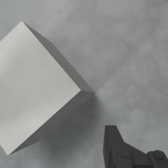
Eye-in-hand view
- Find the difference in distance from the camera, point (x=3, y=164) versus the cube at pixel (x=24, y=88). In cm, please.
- around 5.9 cm
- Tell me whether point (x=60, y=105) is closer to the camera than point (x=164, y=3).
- yes
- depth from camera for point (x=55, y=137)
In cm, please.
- around 18.1 cm
